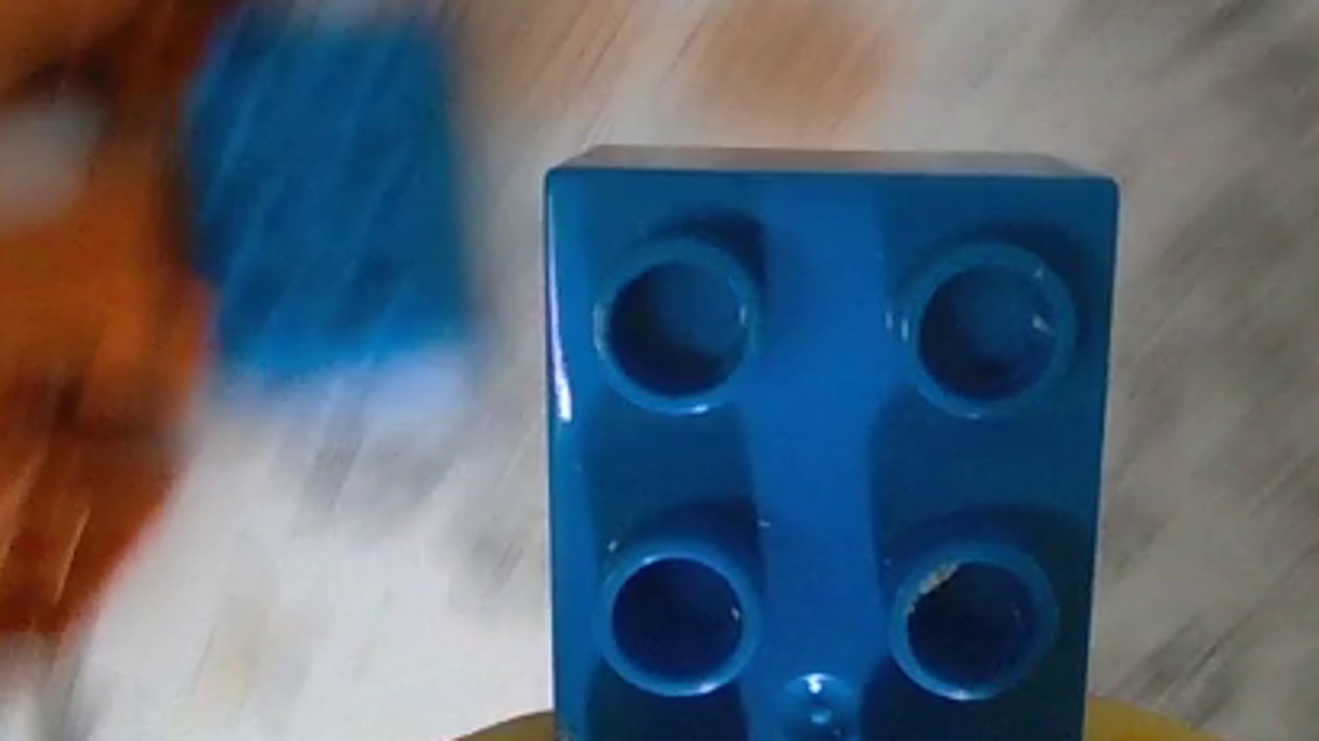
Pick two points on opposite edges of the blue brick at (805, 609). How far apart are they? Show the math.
Actual size ≈ 3.0 cm
Edge pixels: (556, 609), (1089, 609)
Apparent size = 1089 - 556 = 533 px
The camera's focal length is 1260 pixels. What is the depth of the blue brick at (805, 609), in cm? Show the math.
Distance from the camera = focal length · actual size / apparent size = 1260 · 3.0 / 533 = 7.1 cm
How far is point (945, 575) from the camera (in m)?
0.07
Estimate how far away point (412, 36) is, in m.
0.17
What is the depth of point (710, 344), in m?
0.07
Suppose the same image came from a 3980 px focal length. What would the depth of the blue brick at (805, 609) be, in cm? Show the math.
Distance from the camera = focal length · actual size / apparent size = 3980 · 3.0 / 533 = 22.4 cm
